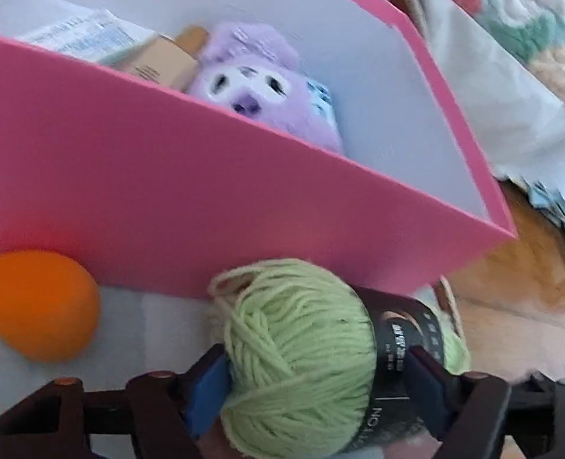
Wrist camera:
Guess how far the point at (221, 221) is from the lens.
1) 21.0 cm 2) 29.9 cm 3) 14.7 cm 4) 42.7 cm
3
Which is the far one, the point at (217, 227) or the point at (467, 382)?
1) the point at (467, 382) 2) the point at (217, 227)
2
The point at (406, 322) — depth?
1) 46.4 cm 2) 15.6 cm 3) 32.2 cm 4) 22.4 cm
2
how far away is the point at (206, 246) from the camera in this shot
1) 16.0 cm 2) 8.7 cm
1
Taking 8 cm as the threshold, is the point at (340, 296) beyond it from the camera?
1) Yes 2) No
1
